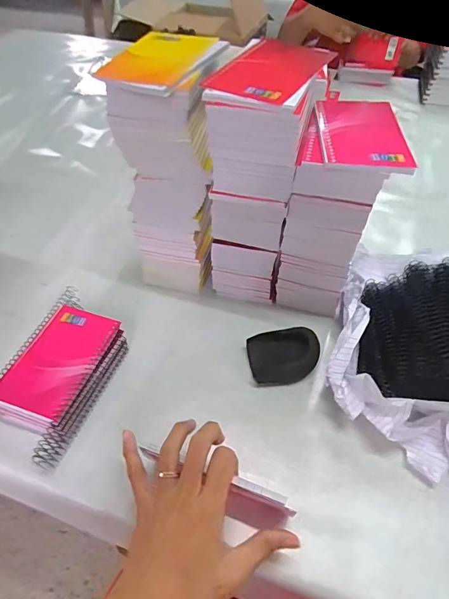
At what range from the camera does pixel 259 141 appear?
35.2 centimetres

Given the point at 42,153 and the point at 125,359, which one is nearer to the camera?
the point at 125,359

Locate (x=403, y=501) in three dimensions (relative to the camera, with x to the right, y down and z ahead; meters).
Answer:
(0.173, 0.196, 0.379)

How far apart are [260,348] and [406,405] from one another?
16.9 cm

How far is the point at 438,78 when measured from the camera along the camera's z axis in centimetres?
87.4

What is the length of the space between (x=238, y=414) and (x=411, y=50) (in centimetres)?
96.8

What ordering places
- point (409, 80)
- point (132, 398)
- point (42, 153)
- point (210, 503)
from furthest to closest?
point (409, 80)
point (42, 153)
point (132, 398)
point (210, 503)

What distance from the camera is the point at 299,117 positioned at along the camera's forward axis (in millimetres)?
319

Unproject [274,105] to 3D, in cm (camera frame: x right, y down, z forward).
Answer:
(4.1, -15.8, 31.9)

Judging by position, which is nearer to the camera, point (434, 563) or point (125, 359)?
point (434, 563)

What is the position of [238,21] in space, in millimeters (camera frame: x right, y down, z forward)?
(39, -764, 1074)

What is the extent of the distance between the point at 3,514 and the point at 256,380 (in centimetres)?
94.5

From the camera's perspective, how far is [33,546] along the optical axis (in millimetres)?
1019

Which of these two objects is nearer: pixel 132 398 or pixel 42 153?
pixel 132 398

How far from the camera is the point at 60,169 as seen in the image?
76.0 cm

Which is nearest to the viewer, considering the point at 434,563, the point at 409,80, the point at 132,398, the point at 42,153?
the point at 434,563

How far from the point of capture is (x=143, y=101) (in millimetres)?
355

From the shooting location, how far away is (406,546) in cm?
35.3

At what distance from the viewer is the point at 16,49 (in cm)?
128.5

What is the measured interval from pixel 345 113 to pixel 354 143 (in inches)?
2.21

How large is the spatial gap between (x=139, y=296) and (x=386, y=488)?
37.4 centimetres

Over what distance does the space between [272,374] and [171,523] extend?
211 mm

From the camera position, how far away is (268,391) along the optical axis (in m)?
0.455
